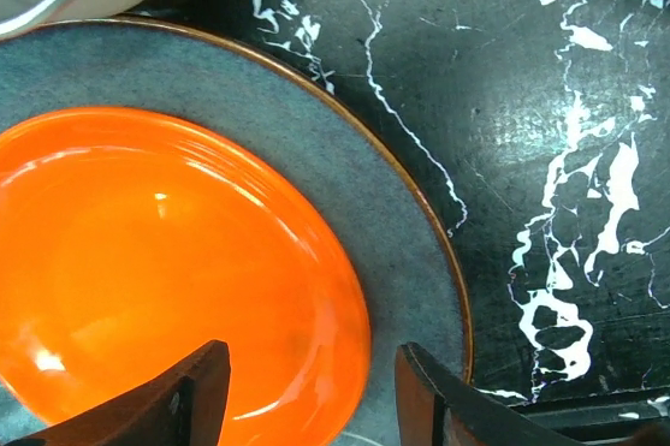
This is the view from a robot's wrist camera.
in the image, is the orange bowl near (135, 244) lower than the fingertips No
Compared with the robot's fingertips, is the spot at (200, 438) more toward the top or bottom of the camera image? Bottom
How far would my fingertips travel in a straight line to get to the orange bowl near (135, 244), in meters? Around 0.078 meters
